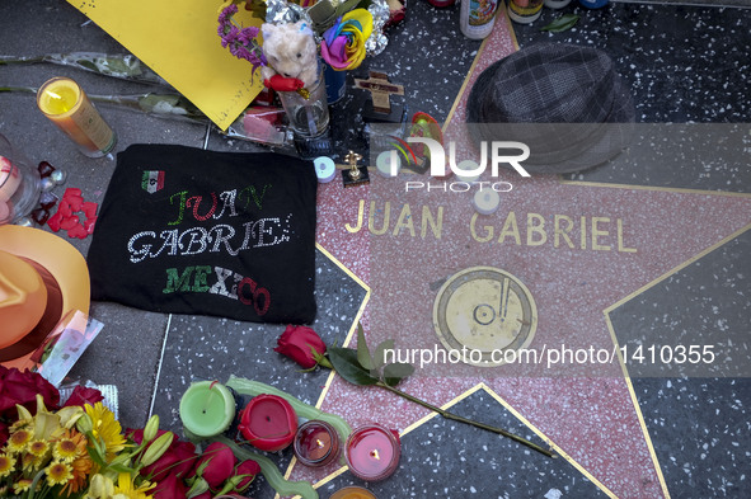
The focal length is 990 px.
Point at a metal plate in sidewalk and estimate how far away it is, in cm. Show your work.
Position in the image: (484, 315)
Edges: (433, 307), (536, 321)
Span in the image = sqrt((536 - 433)^2 + (321 - 307)^2) = 104 px
Actual span ≈ 19.0 cm
Depth = focal length * actual span / span in the image = 990 * 19.0 / 104 = 180.9 cm
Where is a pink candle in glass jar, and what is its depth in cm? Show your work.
Position in the image: (372, 452)
Edges: (360, 478), (384, 428)
Span in the image = sqrt((384 - 360)^2 + (478 - 428)^2) = 55 px
Actual span ≈ 9.5 cm
Depth = focal length * actual span / span in the image = 990 * 9.5 / 55 = 171.0 cm
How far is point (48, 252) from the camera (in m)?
1.832
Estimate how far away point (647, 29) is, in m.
1.993
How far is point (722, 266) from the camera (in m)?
1.835
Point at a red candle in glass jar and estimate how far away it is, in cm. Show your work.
Position in the image: (268, 423)
Edges: (248, 403), (290, 443)
Span in the image = sqrt((290 - 248)^2 + (443 - 403)^2) = 58 px
Actual span ≈ 10.1 cm
Depth = focal length * actual span / span in the image = 990 * 10.1 / 58 = 172.4 cm
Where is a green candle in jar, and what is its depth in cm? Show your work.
Position in the image: (207, 409)
Edges: (191, 432), (223, 385)
Span in the image = sqrt((223 - 191)^2 + (432 - 385)^2) = 57 px
Actual span ≈ 9.8 cm
Depth = focal length * actual span / span in the image = 990 * 9.8 / 57 = 170.2 cm
